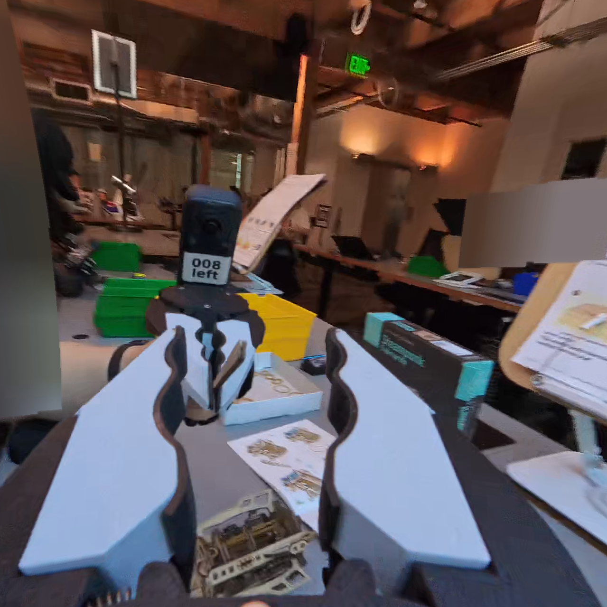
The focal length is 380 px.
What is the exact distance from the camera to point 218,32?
4991 millimetres

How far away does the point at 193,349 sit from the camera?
9.16 inches

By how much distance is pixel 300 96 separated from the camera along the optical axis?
532.1 cm

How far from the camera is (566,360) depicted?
0.462 m

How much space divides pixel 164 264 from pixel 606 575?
1.798 meters

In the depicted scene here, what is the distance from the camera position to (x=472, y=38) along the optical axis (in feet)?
18.040

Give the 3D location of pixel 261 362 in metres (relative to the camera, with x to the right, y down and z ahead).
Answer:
(-0.089, 0.123, 0.744)

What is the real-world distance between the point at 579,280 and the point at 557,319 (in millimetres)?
49

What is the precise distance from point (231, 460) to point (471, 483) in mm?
432

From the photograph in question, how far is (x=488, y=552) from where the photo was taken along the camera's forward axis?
6.1cm

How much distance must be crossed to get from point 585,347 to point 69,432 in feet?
1.714

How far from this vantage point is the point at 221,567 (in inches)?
9.18

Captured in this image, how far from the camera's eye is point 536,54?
16.562 ft

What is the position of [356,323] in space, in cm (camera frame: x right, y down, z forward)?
(51.4, 26.0, 407.3)

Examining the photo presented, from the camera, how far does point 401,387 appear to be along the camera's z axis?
102 mm

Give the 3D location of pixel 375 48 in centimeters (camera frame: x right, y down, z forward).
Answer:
(82.4, -309.7, 548.8)
